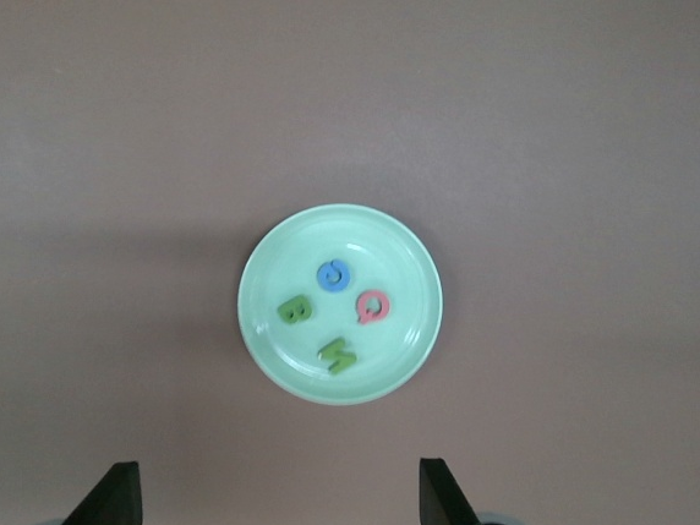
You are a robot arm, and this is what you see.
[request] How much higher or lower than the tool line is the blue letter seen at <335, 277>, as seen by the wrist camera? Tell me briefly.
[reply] Approximately 0.042 metres up.
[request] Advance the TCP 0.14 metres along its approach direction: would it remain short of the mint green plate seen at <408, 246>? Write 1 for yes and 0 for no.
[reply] 1
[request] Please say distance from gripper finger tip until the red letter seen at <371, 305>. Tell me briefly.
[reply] Distance is 0.324 metres.
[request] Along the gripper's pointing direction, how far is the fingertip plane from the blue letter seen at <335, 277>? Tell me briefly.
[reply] 0.316 metres in the pointing direction.
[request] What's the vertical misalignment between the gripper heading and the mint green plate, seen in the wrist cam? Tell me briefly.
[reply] Offset is 0.072 metres up.
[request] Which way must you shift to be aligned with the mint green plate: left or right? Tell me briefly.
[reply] From what I can see, right.
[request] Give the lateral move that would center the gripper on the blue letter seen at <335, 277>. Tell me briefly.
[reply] About 0.038 metres to the right, I think.
